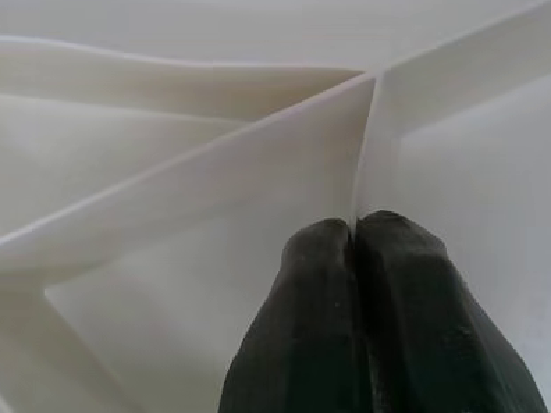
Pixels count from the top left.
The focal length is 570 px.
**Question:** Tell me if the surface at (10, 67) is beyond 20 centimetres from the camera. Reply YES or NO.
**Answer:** NO.

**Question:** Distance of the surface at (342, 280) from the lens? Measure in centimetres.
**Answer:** I'd estimate 7.2 centimetres.

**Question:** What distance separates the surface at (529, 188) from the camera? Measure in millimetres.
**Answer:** Close to 108 millimetres.

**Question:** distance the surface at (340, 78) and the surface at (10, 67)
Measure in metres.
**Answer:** It's about 0.078 metres.

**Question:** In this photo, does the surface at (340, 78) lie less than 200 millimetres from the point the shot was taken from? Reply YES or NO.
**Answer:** YES.

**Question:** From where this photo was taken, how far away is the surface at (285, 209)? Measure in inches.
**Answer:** Approximately 4.5 inches.

